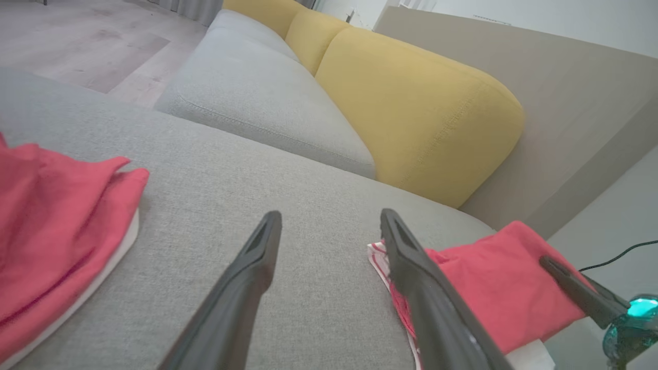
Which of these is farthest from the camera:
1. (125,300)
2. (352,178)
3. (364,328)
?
(352,178)

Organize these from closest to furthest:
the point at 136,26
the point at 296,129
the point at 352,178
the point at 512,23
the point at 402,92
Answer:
the point at 352,178, the point at 296,129, the point at 402,92, the point at 512,23, the point at 136,26

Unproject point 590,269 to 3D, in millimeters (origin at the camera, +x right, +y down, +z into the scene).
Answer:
(768, 216, 699)

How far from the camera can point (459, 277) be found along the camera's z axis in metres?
0.25

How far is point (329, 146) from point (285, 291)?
1.583 feet

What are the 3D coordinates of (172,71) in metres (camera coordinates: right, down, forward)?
(-0.903, -0.719, 1.415)

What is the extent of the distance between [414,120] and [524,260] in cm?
52.0

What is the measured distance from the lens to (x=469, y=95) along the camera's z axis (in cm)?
61.4

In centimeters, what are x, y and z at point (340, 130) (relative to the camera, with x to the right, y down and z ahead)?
(3.4, -19.0, 73.1)

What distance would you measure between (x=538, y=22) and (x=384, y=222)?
4.881ft

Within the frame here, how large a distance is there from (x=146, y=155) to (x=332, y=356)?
0.25 metres

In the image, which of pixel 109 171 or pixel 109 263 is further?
pixel 109 171

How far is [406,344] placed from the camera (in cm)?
21.8

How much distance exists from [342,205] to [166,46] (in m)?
2.08

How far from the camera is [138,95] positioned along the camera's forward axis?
1037 millimetres

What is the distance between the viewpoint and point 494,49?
2.905ft

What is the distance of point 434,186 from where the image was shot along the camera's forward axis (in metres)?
0.74

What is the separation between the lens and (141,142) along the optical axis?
0.862ft

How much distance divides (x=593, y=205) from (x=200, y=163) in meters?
1.08

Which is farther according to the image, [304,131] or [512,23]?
[512,23]

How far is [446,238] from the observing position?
41.5 centimetres

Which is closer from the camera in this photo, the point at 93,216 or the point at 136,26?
the point at 93,216

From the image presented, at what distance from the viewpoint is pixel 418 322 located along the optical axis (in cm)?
7.2
